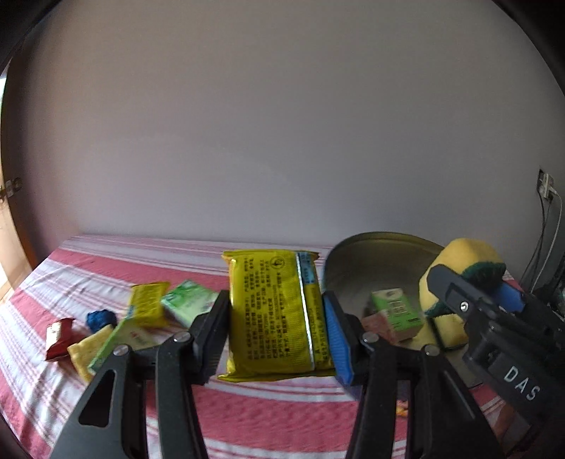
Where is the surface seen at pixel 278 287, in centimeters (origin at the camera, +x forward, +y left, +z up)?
(10.5, 0.0, -2.3)

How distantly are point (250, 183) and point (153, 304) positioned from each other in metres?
0.241

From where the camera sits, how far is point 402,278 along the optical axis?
0.297 meters

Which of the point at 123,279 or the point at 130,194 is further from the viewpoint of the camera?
the point at 130,194

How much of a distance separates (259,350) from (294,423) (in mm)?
114

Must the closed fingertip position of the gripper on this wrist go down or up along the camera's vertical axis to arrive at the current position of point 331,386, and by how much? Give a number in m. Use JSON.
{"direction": "down", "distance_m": 0.100}

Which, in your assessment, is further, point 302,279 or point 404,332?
point 404,332

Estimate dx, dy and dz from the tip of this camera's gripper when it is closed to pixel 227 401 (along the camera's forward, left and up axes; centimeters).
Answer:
(1.8, 4.3, -10.6)

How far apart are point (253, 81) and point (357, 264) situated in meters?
0.320

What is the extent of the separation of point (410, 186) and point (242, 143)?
29.9cm

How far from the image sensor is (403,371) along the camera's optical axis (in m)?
0.061

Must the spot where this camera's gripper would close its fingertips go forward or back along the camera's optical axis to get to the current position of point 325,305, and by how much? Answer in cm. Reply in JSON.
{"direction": "back", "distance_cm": 3.0}

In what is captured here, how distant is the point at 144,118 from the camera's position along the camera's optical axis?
29.7 centimetres

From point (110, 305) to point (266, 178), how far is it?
0.314 meters

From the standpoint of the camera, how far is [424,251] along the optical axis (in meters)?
0.288

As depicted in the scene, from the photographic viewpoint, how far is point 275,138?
0.311 m

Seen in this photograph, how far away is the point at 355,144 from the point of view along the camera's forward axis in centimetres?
30.3

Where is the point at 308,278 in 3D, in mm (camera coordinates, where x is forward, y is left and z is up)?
(109, -16, -19)

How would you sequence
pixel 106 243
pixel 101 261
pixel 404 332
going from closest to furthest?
1. pixel 404 332
2. pixel 101 261
3. pixel 106 243

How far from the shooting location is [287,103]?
0.281 metres

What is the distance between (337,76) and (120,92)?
0.406 meters

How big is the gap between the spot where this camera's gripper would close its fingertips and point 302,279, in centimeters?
3.0

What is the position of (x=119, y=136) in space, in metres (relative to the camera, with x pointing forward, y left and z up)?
(0.313, 0.322, 0.214)

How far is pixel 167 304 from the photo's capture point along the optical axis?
218 mm

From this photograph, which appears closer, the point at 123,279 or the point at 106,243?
the point at 123,279

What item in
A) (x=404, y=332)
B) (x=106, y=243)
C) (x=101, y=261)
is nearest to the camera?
(x=404, y=332)

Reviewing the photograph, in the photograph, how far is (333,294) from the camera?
0.105 meters
